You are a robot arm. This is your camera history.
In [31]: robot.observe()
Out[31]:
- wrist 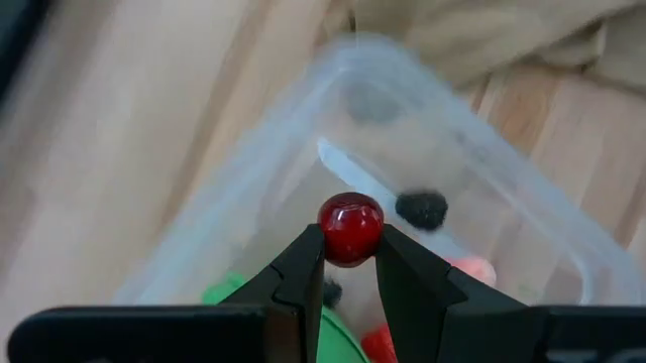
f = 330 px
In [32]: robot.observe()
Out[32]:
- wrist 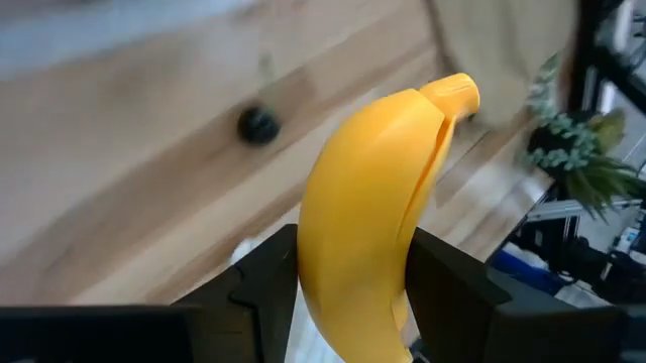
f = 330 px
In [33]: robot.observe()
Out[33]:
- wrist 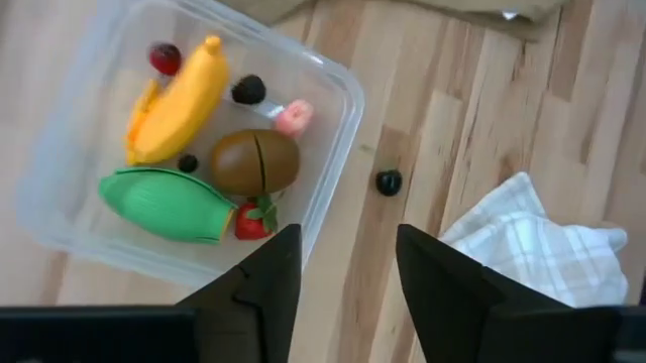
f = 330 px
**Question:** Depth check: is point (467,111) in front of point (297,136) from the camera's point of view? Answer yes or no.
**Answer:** No

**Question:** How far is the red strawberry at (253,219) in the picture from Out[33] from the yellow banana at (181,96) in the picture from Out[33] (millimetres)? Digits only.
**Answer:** 101

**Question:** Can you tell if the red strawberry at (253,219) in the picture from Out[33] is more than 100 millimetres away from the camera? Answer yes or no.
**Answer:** Yes

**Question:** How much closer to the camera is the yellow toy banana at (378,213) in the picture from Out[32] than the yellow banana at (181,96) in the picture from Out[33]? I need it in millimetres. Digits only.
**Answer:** 143

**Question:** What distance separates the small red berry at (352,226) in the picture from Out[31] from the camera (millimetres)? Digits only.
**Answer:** 94

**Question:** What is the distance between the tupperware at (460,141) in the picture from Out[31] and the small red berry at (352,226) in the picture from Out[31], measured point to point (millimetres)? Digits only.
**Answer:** 129

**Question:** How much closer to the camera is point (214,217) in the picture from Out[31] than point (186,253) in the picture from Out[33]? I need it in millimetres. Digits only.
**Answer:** 89

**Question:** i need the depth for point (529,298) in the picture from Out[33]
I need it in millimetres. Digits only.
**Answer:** 61

